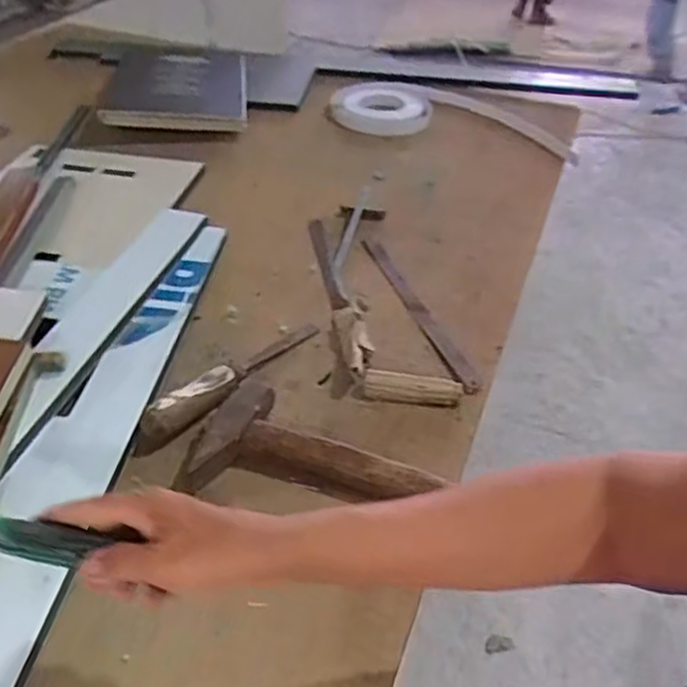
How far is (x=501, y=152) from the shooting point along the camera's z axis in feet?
3.67

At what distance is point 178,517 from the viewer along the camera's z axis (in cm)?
39.7

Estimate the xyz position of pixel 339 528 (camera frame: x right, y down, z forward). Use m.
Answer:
(-0.002, 0.107, 0.403)

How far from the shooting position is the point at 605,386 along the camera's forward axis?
1489 millimetres

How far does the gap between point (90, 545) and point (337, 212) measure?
63.3 centimetres

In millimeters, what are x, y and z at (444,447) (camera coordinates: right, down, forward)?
(101, 104, 694)

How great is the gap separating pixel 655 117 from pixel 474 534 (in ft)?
7.47

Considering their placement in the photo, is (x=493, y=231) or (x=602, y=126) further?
(x=602, y=126)

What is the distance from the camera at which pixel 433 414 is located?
0.71 meters

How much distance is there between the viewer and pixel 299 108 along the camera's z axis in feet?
3.90

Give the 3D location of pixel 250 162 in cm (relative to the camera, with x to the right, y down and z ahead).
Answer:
(-14.0, -27.3, 105.3)

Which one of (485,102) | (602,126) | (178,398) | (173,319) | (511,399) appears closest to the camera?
(178,398)

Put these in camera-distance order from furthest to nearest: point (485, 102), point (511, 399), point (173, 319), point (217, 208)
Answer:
point (511, 399), point (485, 102), point (217, 208), point (173, 319)

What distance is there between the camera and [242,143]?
3.570ft

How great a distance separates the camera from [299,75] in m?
1.26

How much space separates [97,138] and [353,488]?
0.75 m

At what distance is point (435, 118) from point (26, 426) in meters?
0.84

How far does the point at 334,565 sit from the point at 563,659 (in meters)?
0.81

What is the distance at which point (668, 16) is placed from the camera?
223.5 centimetres

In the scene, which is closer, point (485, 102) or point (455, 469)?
point (455, 469)

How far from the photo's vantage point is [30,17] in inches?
59.92

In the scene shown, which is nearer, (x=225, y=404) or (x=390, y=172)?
(x=225, y=404)

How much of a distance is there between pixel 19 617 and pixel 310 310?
1.430 ft
